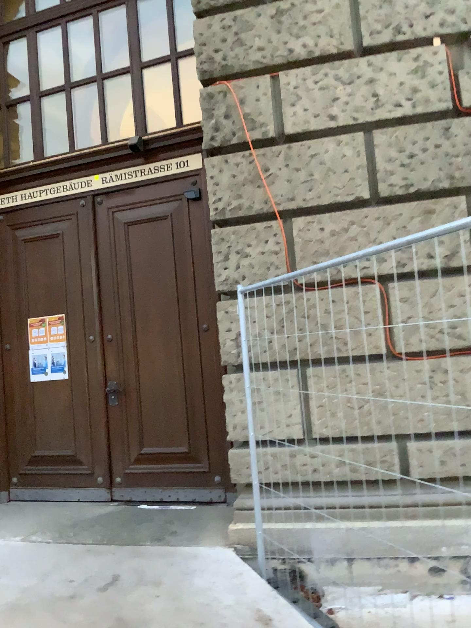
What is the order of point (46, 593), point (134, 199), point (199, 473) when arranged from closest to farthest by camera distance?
point (46, 593) < point (199, 473) < point (134, 199)

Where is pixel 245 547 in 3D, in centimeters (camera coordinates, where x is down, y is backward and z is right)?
(154, -335, 7)

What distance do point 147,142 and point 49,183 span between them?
3.60ft

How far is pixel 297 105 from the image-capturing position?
3527 mm

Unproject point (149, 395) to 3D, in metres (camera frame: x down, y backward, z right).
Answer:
(0.77, -4.56, -0.74)

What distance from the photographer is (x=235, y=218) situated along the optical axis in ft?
11.7

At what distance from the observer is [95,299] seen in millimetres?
4777

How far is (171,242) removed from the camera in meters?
4.54

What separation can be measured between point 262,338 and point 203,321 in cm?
133

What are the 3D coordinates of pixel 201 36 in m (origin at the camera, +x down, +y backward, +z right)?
(-1.92, -3.70, -0.24)

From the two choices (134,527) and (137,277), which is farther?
(137,277)

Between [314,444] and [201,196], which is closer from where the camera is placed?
[314,444]

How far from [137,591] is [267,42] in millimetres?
3554

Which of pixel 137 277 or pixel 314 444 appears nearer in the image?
pixel 314 444

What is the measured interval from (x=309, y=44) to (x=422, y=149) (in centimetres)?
105

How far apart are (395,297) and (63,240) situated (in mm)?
3189

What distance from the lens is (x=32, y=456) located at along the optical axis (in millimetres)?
4949

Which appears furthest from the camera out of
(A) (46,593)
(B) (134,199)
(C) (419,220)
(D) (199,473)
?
(B) (134,199)

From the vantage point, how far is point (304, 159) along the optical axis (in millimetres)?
3490

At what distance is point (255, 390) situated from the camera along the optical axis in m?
3.41

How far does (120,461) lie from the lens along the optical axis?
464 cm

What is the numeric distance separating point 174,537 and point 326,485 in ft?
3.71

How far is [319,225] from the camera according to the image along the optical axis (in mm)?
3426
